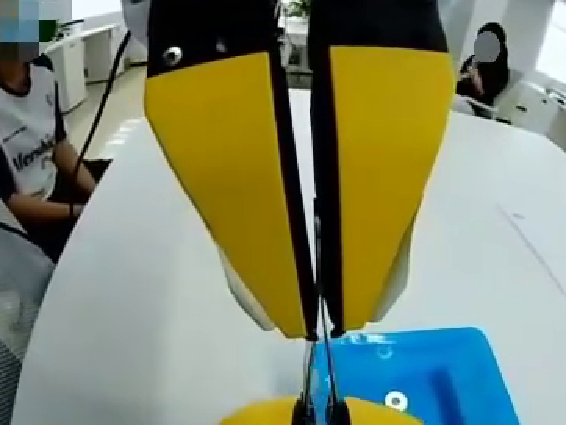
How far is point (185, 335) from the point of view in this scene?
0.234 meters

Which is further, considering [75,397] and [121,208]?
[121,208]

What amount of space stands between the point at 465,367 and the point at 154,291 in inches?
10.12

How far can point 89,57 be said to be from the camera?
3209 mm

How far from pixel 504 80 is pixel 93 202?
2.401 m

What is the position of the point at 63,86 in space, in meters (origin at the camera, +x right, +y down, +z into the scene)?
(-2.179, -1.287, 2.559)

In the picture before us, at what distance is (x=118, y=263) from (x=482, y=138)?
2.524ft

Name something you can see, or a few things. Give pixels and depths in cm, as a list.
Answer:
- container (455, 407): 18.5 cm

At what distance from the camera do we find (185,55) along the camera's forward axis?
4.7 centimetres

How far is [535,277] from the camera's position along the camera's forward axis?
307 millimetres

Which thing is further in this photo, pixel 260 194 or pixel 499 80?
pixel 499 80

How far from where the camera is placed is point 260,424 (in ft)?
0.257

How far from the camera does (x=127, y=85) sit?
3385 millimetres

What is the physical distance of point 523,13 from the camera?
272.1 cm

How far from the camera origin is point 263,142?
4.7 centimetres

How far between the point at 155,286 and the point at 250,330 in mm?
95

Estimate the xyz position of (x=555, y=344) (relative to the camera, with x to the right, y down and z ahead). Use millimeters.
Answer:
(273, 127, 229)

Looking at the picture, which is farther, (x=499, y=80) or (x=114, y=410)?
(x=499, y=80)
